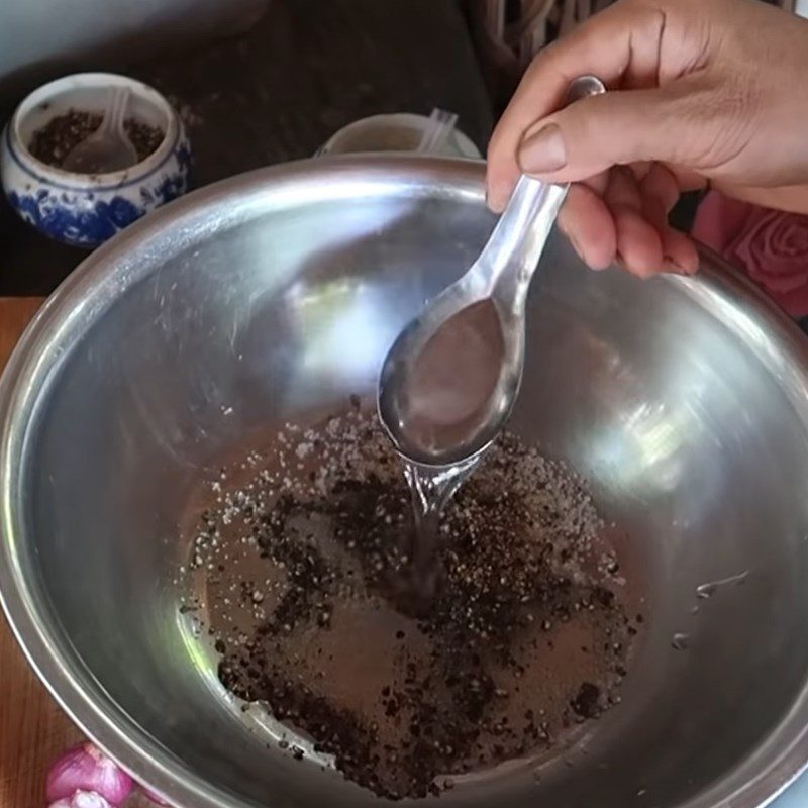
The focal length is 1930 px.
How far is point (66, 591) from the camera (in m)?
0.58
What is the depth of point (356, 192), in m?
0.65
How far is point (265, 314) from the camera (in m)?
0.68
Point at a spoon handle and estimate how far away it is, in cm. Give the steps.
Location: (525, 227)
Endpoints: (497, 306), (588, 76)
Size in the image = sqrt((588 - 497)**2 + (306 - 76)**2) = 247 px
Real size ~ 7.9 cm
Distance from the camera = focal length * real size / size in the image = 1930 * 7.9 / 247 = 61.7 cm
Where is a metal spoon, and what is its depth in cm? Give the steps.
Location: (472, 336)
Endpoints: (411, 461), (593, 76)
Size in the image = sqrt((593 - 411)**2 + (461 - 76)**2) = 426 px
Real size ~ 14.2 cm
Distance from the camera = focal length * real size / size in the image = 1930 * 14.2 / 426 = 64.3 cm
